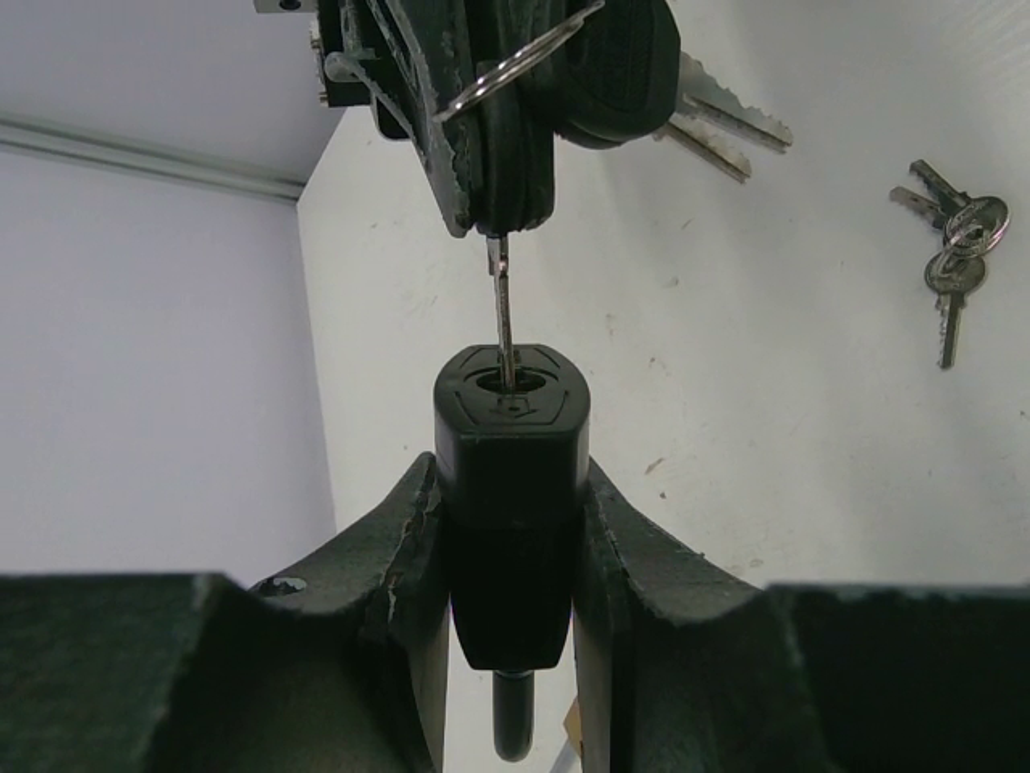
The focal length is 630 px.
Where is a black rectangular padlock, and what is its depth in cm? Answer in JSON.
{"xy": [512, 451], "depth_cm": 10.1}
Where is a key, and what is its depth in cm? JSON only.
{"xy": [956, 285], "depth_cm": 22.7}
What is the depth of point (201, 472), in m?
0.671
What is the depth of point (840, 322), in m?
0.262
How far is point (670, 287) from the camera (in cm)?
33.3
